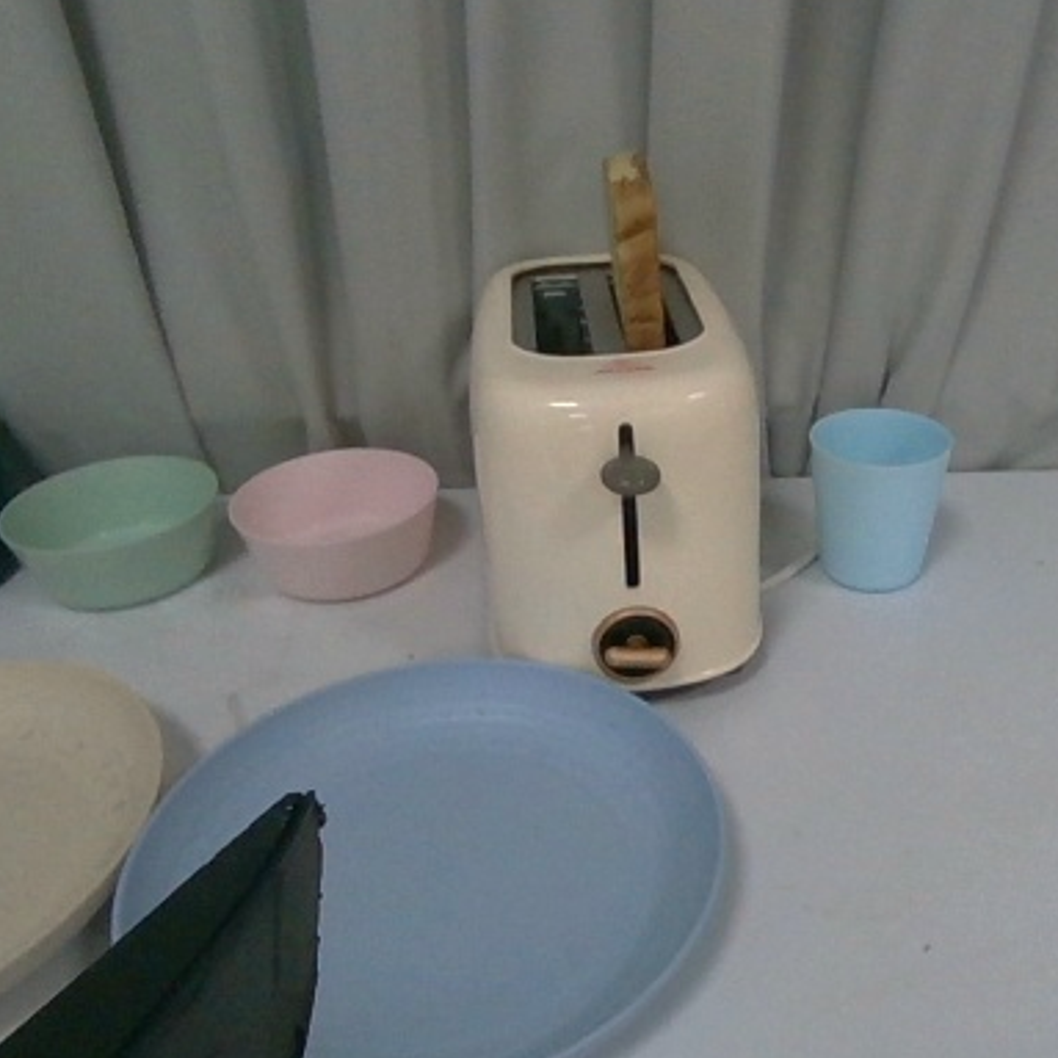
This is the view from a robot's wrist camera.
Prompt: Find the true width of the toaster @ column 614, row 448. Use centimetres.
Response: Approximately 12.6 cm.

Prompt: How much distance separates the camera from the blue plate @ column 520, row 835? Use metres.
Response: Approximately 0.455 m.

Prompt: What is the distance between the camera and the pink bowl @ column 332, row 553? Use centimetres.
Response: Approximately 60.3 cm.

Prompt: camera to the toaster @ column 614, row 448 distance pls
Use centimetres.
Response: Approximately 46.5 cm.

